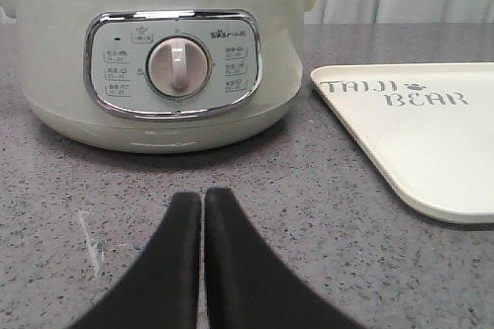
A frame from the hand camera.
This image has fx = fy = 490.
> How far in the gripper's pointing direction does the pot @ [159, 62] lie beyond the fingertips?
196mm
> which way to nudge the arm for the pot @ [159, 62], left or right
Left
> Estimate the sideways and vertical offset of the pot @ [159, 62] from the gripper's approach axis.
Left 21mm and down 20mm
